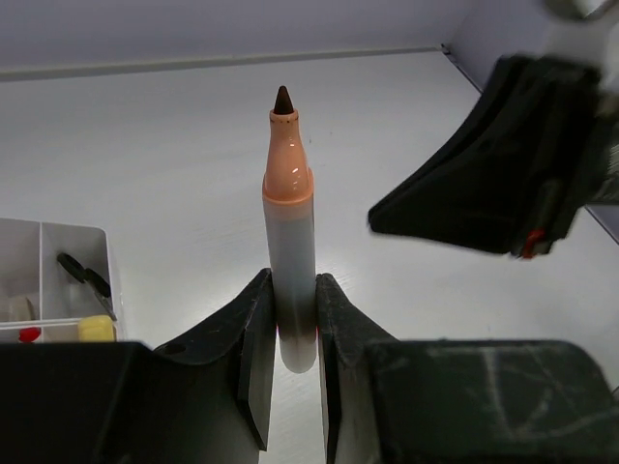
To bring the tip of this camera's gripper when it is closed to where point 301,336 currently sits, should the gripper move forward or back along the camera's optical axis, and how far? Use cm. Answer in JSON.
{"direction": "back", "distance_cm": 6.7}

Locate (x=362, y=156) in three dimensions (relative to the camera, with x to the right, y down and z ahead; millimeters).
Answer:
(79, -129, 602)

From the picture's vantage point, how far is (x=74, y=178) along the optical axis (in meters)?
0.445

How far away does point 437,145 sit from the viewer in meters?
0.671

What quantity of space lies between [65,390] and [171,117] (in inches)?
22.32

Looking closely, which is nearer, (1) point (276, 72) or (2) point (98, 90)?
(2) point (98, 90)

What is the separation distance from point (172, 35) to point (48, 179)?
1.004ft

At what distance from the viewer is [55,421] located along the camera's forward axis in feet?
0.100

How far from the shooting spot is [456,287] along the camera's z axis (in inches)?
20.23

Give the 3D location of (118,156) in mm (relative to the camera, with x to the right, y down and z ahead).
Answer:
(-247, -104, 478)

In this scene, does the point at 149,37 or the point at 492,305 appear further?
the point at 149,37

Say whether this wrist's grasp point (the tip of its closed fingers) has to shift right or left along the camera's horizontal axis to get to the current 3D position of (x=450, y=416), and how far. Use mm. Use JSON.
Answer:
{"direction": "right", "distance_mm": 17}

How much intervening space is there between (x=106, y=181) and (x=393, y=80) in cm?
55.4

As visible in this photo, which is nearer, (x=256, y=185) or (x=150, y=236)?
(x=150, y=236)

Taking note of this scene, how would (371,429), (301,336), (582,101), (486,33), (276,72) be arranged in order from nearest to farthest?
(371,429) → (301,336) → (582,101) → (276,72) → (486,33)

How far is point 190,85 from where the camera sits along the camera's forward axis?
0.581 metres

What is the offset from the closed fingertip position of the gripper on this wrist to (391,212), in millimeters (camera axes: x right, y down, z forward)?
(52, -31, 74)

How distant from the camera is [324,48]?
0.752 metres

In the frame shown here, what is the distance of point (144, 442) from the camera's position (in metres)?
0.033

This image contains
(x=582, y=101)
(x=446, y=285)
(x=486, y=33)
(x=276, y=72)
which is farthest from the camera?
(x=486, y=33)

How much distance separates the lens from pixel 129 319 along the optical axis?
0.379 m

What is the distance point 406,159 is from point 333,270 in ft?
0.862

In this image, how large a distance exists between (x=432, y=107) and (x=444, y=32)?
27.8 cm

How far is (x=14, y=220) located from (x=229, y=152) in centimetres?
28.1

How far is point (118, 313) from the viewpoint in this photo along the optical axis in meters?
0.328

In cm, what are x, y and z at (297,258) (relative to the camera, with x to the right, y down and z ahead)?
(-0.4, 0.6, 11.2)

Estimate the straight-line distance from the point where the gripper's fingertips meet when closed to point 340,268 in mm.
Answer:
334
